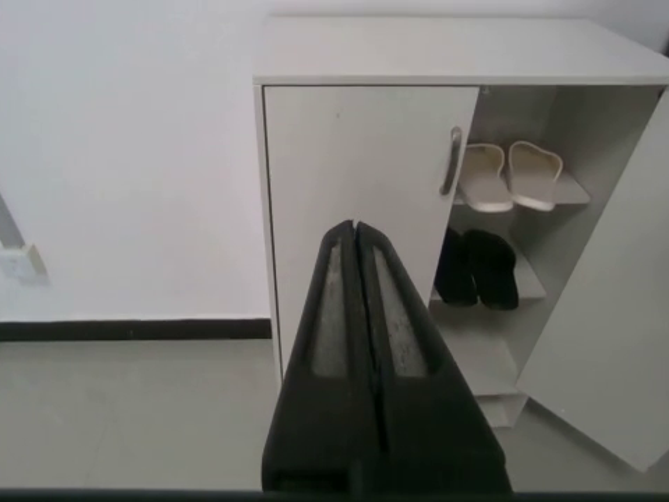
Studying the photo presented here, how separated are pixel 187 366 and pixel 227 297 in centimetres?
18.2

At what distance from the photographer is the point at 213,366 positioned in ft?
3.296

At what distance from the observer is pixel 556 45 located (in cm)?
56.6

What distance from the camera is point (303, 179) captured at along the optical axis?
1.716 ft

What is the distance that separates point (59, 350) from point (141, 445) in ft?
1.080

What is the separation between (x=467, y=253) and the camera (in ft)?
2.693

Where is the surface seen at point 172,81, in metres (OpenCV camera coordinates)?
(-0.253, -0.262, 0.699)

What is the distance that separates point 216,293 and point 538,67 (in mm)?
735

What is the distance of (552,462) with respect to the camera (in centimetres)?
90.2

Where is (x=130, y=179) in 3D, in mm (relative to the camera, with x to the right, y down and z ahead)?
(-363, -127, 794)

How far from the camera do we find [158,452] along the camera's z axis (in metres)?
0.861

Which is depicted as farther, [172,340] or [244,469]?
[172,340]

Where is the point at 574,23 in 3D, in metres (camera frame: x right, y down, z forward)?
(0.343, -0.327, 0.667)

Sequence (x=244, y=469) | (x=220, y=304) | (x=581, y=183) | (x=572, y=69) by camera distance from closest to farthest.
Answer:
(x=572, y=69) → (x=581, y=183) → (x=244, y=469) → (x=220, y=304)

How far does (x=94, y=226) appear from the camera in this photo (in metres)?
0.850

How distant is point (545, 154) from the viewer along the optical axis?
0.674m

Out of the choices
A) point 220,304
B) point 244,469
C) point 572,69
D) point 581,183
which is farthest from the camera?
point 220,304

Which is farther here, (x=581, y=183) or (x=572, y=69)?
(x=581, y=183)

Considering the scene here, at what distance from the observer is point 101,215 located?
836 mm

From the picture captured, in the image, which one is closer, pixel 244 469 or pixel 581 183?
pixel 581 183

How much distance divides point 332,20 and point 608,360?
0.647m

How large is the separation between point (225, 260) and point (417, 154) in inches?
20.77

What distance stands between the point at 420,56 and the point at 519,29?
8.24 inches
